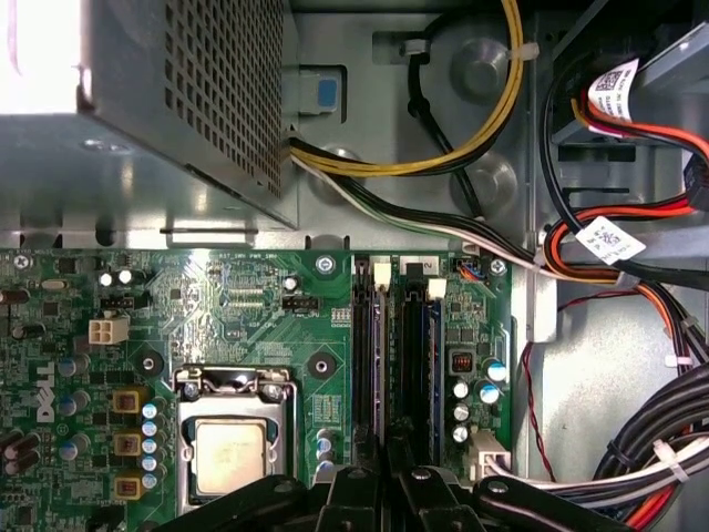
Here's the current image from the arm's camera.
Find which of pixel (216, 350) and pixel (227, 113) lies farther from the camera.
pixel (216, 350)
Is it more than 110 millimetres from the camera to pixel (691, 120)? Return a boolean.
true
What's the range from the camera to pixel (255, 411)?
approximately 183 millimetres
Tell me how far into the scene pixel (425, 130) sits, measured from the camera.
approximately 196 millimetres
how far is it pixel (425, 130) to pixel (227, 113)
approximately 119 millimetres
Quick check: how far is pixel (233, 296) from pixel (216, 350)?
approximately 24 millimetres
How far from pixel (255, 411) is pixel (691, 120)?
approximately 199 millimetres
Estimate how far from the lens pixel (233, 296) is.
approximately 189 millimetres
